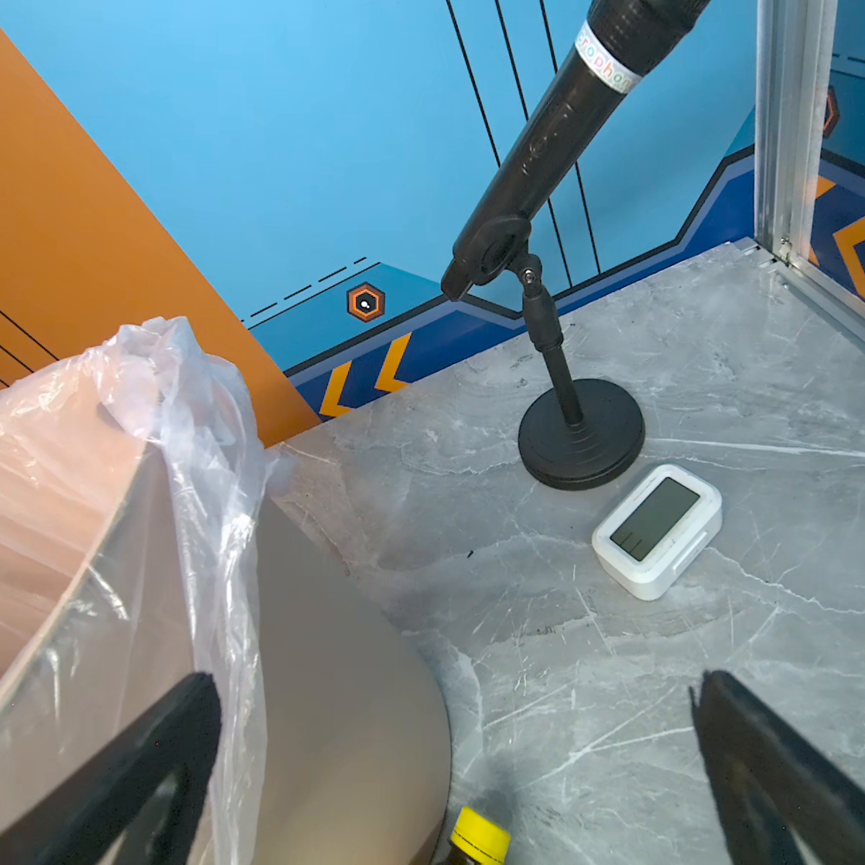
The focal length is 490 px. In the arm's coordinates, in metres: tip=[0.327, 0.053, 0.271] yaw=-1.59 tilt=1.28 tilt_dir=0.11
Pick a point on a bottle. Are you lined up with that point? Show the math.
Bottle: pixel (479, 839)
Going straight down, the gripper lands at: (641, 848)
Gap right in the picture ≈ -0.077 m
Gap up in the picture ≈ 0.003 m
Picture right, in the arm's axes = (cos(yaw), sin(yaw)) = (cos(-1.59), sin(-1.59)) = (-0.019, -1.000)
Picture up, in the arm's axes = (-sin(yaw), cos(yaw)) = (1.000, -0.019)
Move = gap right × picture right + gap up × picture up = -0.077 × (-0.019, -1.000) + 0.003 × (1.000, -0.019) = (0.004, 0.077) m
Goal = tip + move = (0.327, 0.053) + (0.004, 0.077) = (0.331, 0.130) m
Length of the move = √(0.004² + 0.077²) = 0.077 m
Lined up (within 0.02 m)? 0.077 ≥ 0.02, so no
